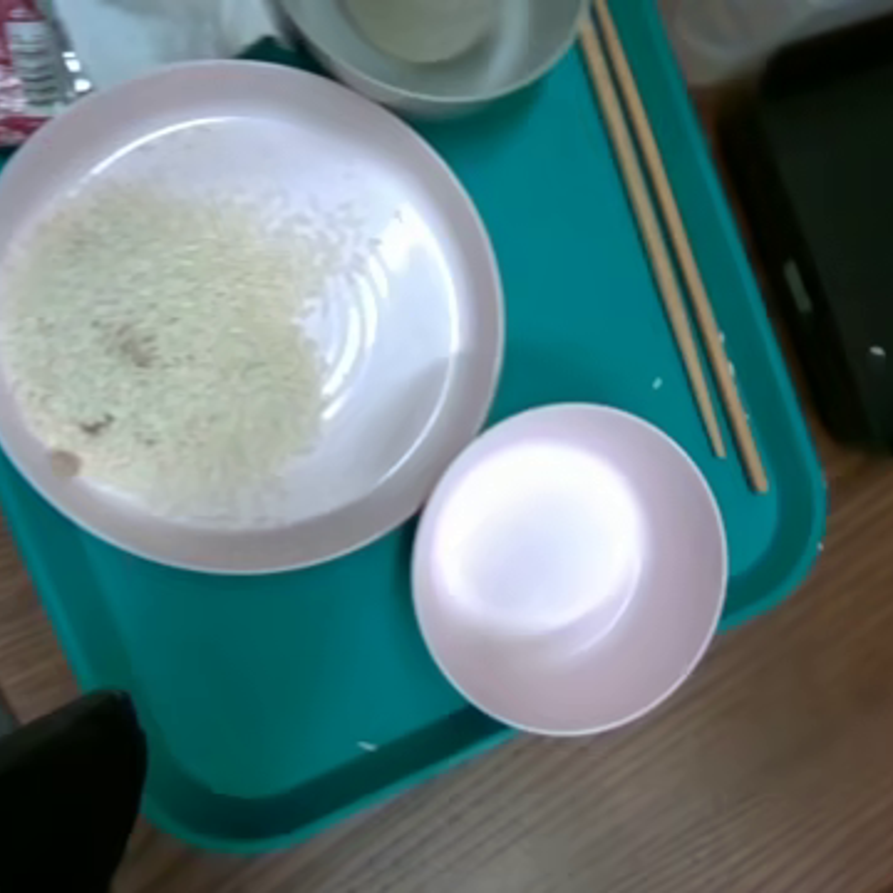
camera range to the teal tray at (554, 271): 13.5 inches.
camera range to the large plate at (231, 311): 11.8 inches.
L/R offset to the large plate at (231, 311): Left by 4.4 inches.
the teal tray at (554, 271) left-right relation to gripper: Right.
